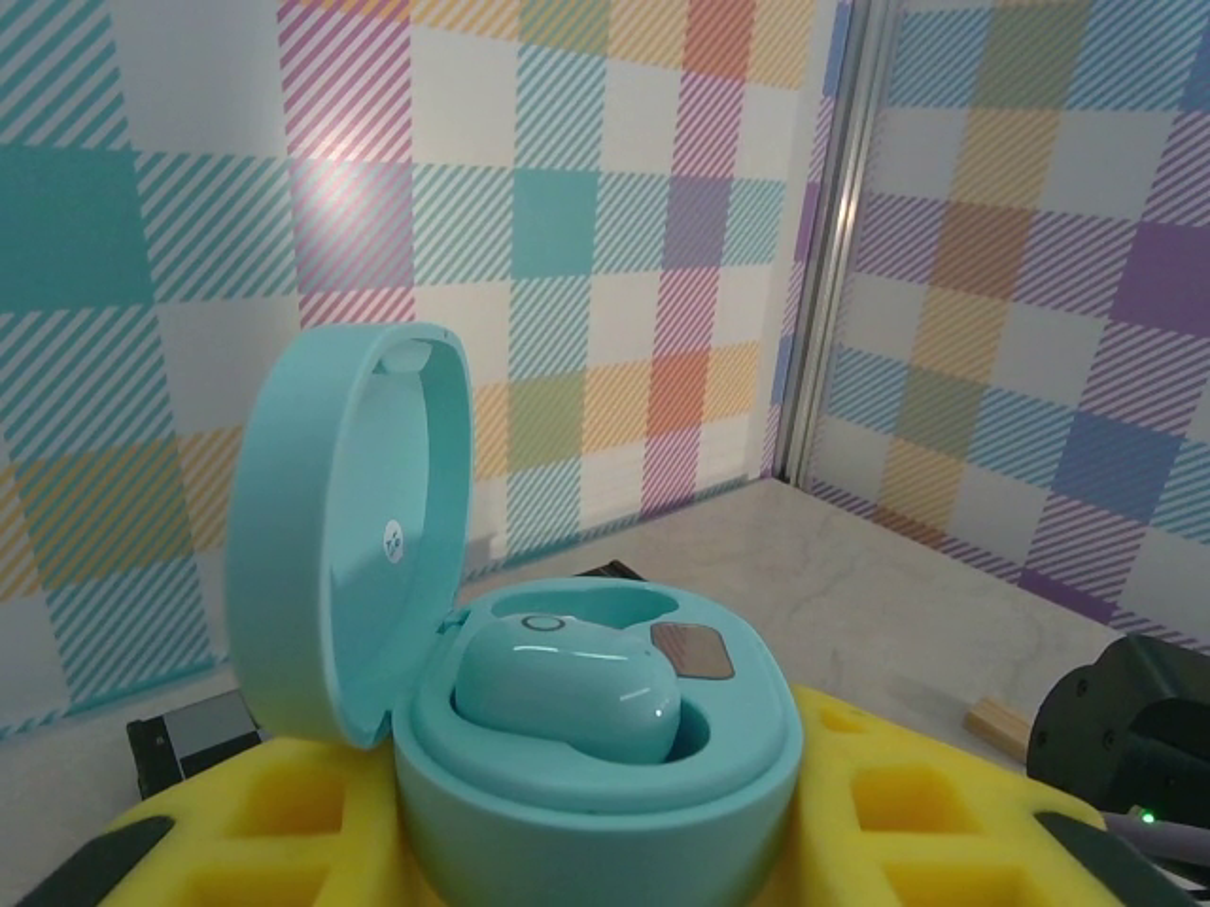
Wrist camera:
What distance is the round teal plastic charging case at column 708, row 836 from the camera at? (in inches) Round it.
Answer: 2in
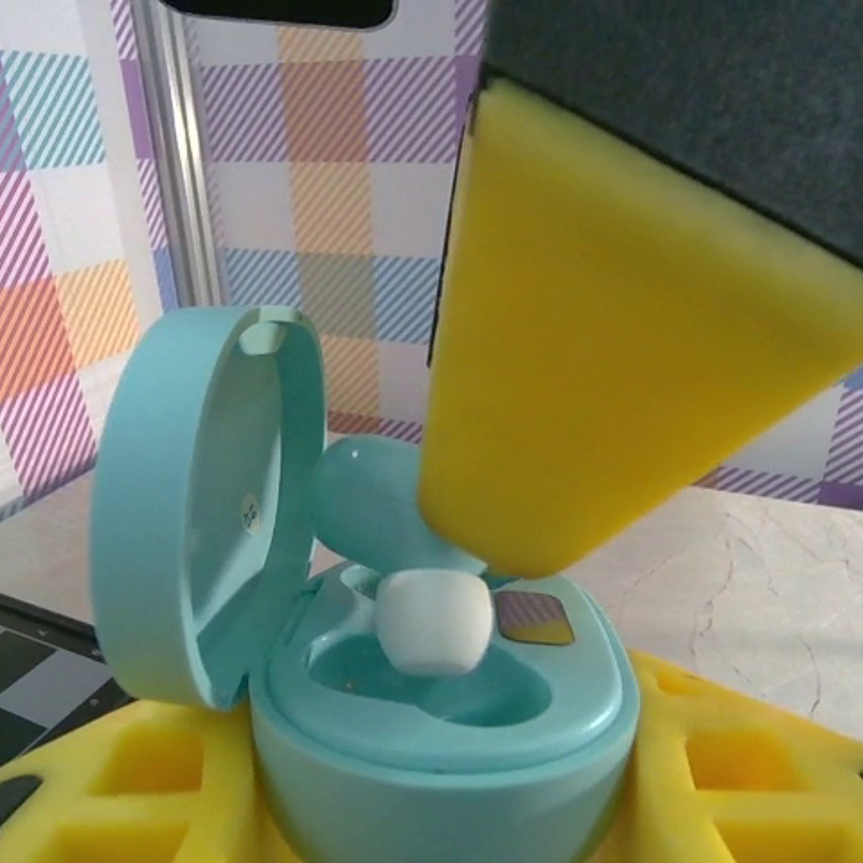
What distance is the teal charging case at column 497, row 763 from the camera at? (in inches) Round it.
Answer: 2in
